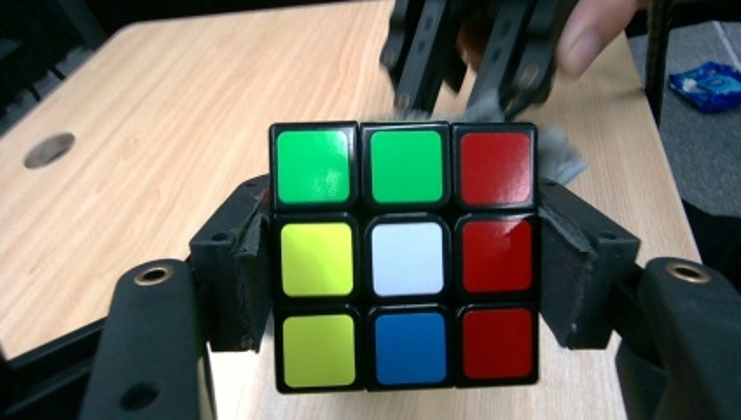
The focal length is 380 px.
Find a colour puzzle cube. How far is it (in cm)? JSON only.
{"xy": [408, 231], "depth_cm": 8.6}
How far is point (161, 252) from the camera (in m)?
0.260
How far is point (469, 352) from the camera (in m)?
0.087
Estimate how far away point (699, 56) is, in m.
1.317
